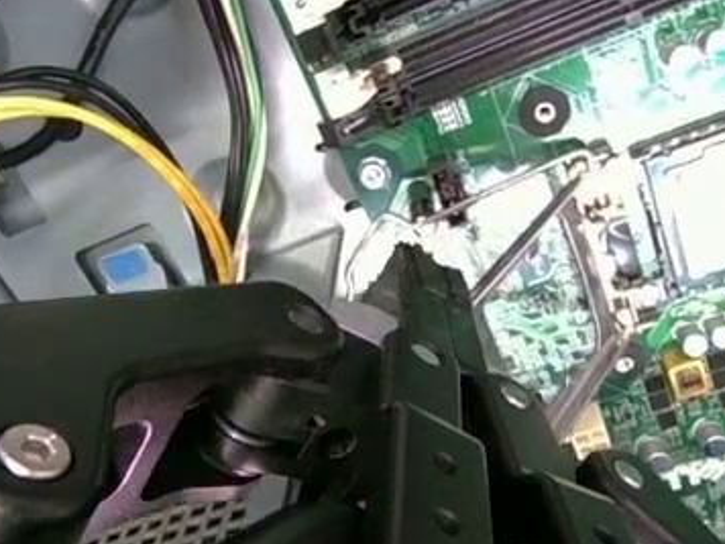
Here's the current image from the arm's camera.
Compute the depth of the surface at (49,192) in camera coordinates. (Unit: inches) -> 8.9 in.
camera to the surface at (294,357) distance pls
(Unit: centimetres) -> 10.6 cm.
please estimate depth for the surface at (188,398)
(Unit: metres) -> 0.100 m.
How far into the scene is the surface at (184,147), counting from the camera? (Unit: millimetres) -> 217 mm.
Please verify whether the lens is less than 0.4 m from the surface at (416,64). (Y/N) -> Y.
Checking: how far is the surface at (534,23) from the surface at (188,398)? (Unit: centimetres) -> 12.7 cm.
